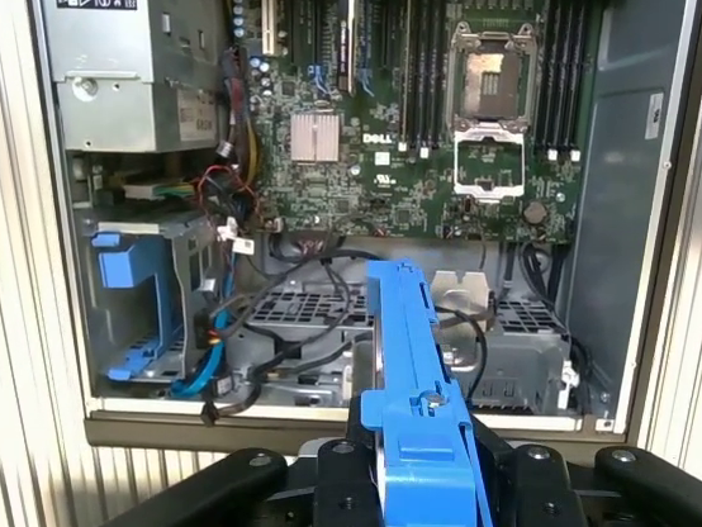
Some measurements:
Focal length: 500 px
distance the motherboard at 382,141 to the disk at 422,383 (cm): 36.4
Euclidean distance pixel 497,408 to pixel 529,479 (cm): 34.6
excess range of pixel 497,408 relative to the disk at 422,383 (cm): 28.6
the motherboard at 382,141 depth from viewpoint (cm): 47.0
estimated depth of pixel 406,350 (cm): 16.0
